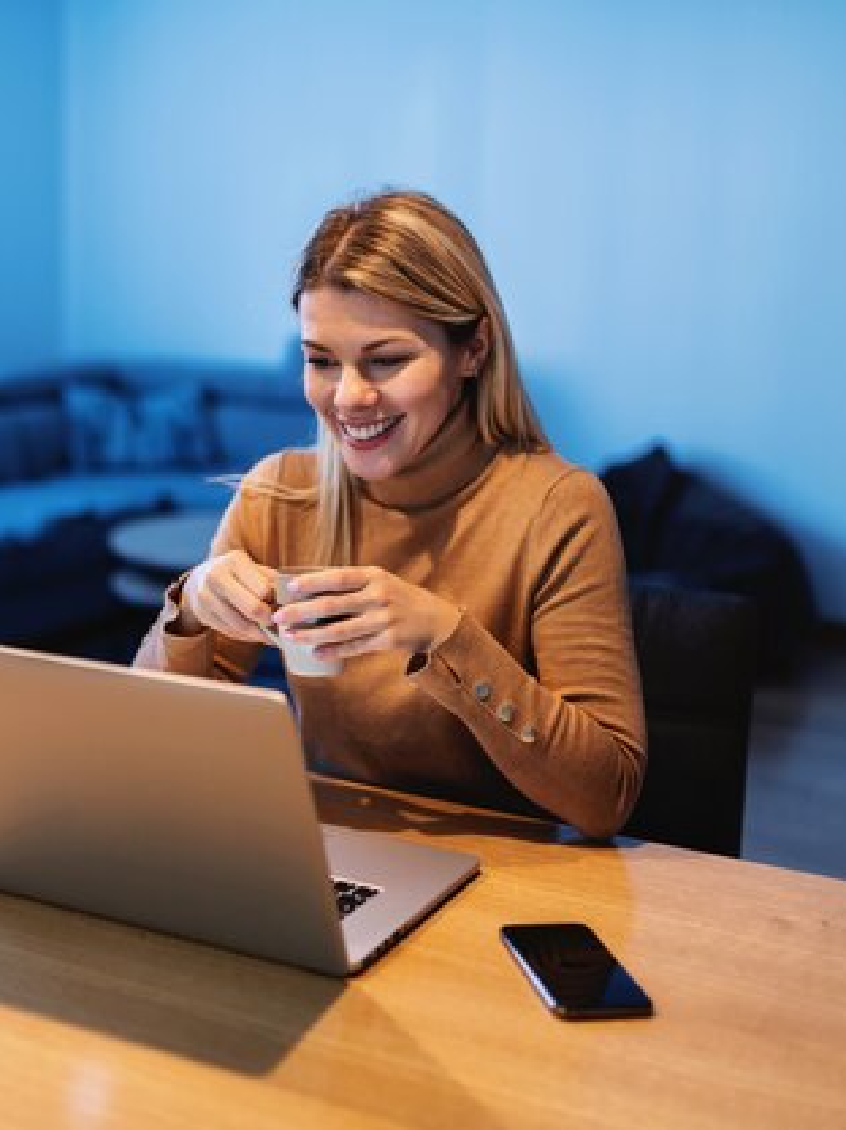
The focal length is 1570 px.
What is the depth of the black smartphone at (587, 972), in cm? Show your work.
Edge pixels: (501, 928), (653, 1014)
Physical span parallel to the image plane ≈ 11.6 cm
Span in the image = √((653 - 501)² + (1014 - 928)²) = 175 px
Depth = focal length × physical span / span in the image = 1570 × 11.6 / 175 = 104.1 cm
